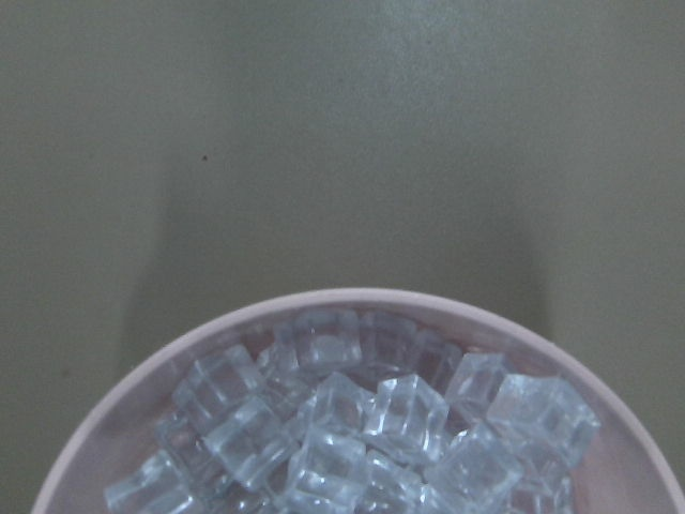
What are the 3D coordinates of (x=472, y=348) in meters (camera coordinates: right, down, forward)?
(0.047, 0.034, 0.180)

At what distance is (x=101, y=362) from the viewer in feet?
0.79

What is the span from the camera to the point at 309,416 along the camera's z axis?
18.2 cm

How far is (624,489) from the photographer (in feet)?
0.53

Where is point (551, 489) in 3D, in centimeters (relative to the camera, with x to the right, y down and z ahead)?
(7.5, 8.4, 17.8)

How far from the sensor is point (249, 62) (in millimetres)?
238

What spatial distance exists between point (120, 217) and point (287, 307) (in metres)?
0.12

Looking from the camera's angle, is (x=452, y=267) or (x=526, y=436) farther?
(x=452, y=267)

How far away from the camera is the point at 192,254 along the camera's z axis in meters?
0.24

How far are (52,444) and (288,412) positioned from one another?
0.14 m

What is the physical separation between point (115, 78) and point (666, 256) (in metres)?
0.28

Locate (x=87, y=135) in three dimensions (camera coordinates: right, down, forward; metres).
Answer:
(-0.124, -0.058, 0.240)

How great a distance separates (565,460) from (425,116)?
0.16 m

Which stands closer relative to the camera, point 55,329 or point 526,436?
point 526,436

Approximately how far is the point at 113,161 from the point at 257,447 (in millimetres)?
153

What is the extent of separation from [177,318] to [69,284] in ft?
0.18

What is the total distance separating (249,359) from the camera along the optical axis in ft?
0.61

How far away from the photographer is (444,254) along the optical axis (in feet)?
0.79

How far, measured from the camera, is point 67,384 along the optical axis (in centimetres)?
24.1

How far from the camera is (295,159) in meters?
0.24
